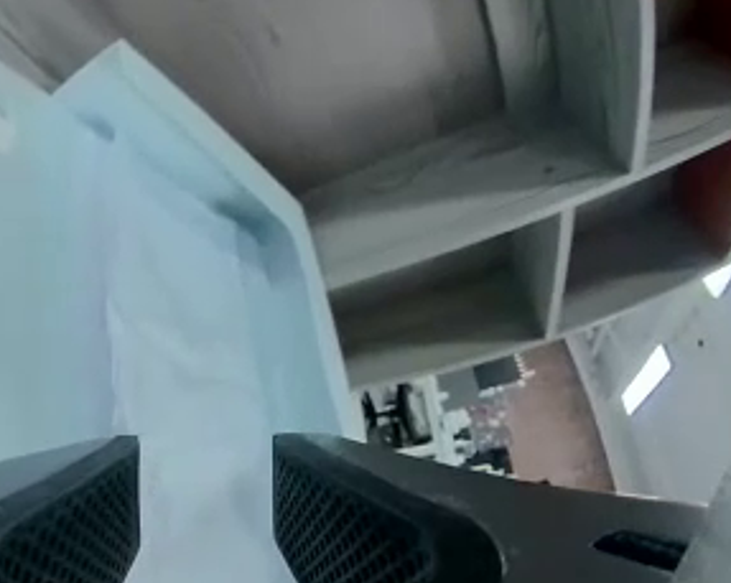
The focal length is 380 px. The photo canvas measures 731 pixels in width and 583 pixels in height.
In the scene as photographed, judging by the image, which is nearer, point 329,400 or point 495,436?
point 329,400

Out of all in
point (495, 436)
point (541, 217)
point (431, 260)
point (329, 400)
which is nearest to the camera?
point (329, 400)

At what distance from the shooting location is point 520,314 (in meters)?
0.556

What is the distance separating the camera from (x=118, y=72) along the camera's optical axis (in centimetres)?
13.5

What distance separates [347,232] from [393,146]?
0.108 m

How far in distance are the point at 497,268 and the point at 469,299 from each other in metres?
0.061

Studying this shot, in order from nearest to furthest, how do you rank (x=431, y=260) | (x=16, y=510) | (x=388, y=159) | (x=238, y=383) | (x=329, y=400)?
(x=16, y=510) < (x=238, y=383) < (x=329, y=400) < (x=388, y=159) < (x=431, y=260)

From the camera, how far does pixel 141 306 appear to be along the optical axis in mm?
168

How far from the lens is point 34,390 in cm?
10.0

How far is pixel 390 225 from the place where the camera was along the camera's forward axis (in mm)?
361

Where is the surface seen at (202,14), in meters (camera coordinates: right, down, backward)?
(-0.112, -0.226, -0.245)

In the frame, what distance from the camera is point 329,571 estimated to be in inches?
3.31

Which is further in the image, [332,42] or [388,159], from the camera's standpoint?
[388,159]

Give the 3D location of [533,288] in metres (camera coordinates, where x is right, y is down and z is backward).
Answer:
(0.211, -0.001, -0.513)

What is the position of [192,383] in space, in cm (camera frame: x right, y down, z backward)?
(-9.0, 5.2, -19.3)

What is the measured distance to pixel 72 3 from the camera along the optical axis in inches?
6.52

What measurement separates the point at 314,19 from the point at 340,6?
0.023 m

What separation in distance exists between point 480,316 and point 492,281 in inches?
2.23

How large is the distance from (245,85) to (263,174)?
0.108 meters

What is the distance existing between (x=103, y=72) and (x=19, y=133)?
0.051 metres

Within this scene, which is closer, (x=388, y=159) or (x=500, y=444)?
(x=388, y=159)

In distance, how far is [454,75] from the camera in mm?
349

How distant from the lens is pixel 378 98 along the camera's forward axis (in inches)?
13.83
